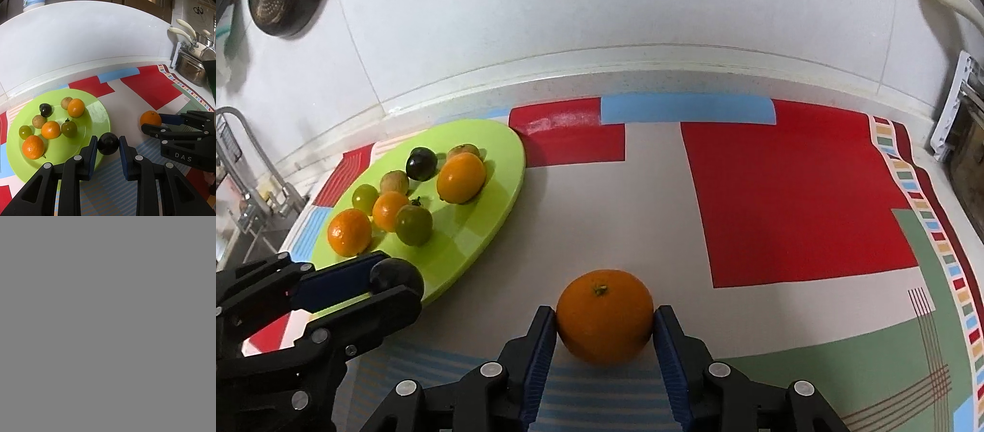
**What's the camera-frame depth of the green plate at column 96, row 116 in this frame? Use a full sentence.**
The green plate at column 96, row 116 has a depth from the camera of 7.2 inches.

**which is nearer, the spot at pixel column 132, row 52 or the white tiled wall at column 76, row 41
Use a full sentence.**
Between the spot at pixel column 132, row 52 and the white tiled wall at column 76, row 41, the one closer to the camera is the white tiled wall at column 76, row 41.

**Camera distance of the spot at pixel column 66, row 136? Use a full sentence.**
The distance from the camera to the spot at pixel column 66, row 136 comes out to 5.8 inches.

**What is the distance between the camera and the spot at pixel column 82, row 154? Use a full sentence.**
The depth at the spot at pixel column 82, row 154 is 3.3 inches.

